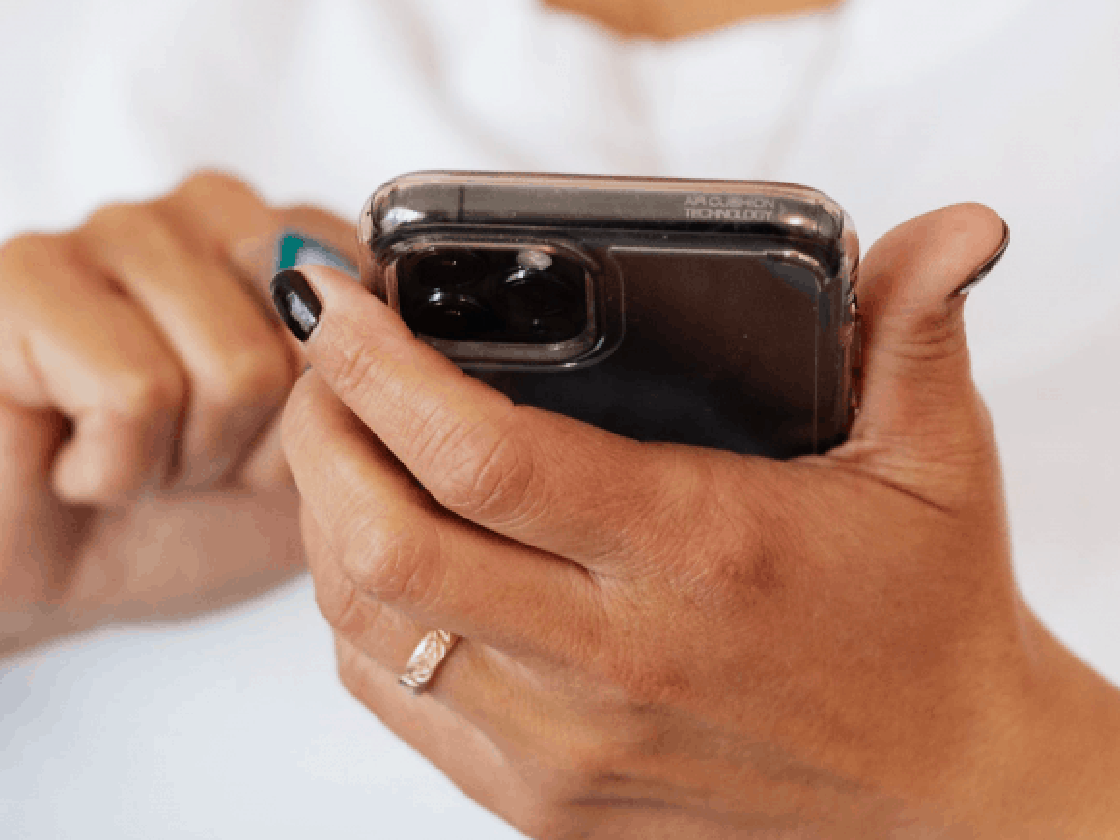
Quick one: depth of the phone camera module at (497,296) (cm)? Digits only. 37.1
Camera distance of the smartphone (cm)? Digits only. 36.8
